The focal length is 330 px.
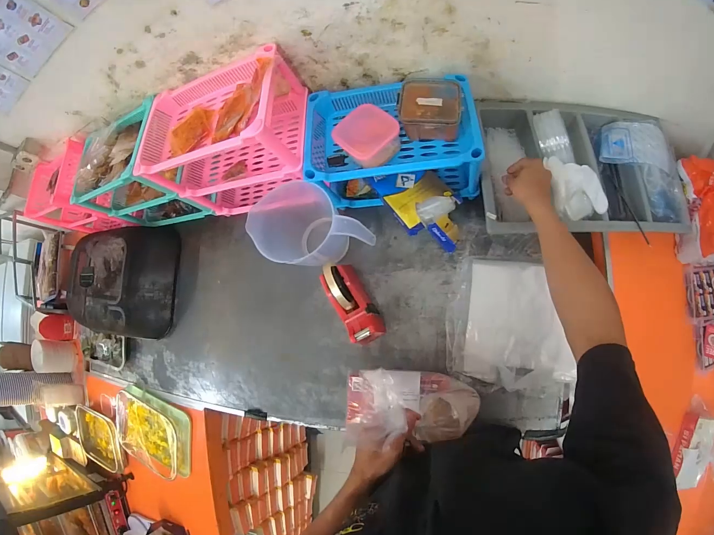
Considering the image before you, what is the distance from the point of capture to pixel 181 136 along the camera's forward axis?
525mm

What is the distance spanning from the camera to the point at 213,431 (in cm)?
78.4

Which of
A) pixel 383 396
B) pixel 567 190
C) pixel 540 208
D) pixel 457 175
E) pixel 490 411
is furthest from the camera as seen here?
pixel 457 175

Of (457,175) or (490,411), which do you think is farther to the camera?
(457,175)

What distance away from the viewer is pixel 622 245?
504 mm

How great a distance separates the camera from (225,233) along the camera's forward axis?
0.816 m

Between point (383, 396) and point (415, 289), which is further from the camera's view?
point (415, 289)

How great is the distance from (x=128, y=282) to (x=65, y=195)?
0.375 m

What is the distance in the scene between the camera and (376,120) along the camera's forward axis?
52.1 centimetres

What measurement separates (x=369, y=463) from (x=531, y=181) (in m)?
0.510

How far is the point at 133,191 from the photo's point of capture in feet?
2.551

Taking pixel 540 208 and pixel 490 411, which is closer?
pixel 540 208

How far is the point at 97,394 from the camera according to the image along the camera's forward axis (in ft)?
3.015

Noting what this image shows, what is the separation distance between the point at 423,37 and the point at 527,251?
456 millimetres

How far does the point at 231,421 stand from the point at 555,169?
1.085 metres

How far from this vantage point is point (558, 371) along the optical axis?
21.44 inches

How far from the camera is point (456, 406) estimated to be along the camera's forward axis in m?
0.455

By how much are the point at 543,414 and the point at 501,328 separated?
0.213 meters

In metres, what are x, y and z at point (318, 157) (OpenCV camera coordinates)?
(-0.073, -0.212, 0.612)

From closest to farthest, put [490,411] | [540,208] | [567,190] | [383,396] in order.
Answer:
[383,396]
[540,208]
[567,190]
[490,411]

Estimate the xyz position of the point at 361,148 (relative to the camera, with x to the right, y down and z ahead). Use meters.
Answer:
(0.008, -0.196, 0.524)

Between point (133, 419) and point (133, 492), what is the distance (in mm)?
392

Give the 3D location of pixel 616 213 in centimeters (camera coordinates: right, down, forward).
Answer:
(55.4, -12.5, 54.6)
